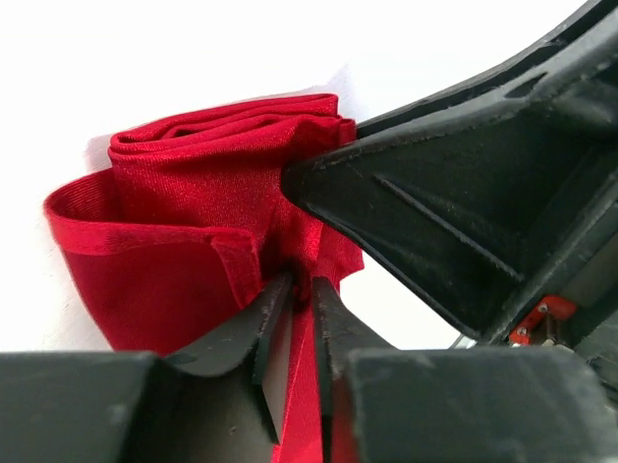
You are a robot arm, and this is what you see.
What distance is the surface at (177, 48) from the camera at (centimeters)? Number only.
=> 10.6
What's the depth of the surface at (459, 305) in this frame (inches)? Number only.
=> 4.5
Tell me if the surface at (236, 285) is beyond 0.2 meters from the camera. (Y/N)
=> N.
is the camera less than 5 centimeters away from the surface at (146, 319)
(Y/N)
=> N.
